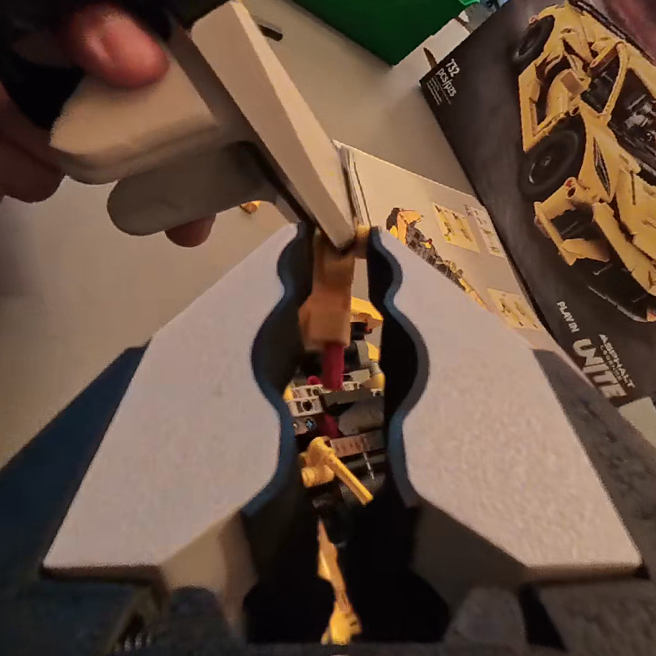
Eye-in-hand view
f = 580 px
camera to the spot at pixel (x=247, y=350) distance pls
0.095 metres
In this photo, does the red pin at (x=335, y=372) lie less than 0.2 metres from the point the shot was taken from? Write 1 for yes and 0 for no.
1
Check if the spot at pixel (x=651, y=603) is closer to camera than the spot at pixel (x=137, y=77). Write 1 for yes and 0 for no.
1
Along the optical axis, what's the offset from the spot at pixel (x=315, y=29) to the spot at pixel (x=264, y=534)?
-0.439 metres
